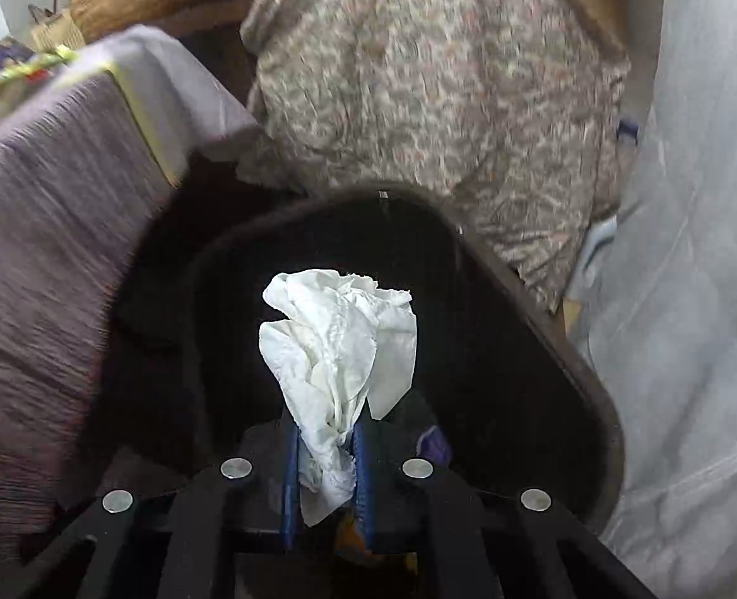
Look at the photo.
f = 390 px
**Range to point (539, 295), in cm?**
67.2 centimeters.

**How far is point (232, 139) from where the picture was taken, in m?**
0.268 meters.

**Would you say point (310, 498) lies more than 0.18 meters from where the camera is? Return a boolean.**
False

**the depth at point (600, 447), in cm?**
15.5 centimeters.

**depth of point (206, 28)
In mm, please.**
449 millimeters.

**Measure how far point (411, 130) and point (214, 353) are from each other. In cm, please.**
41.7 centimeters.

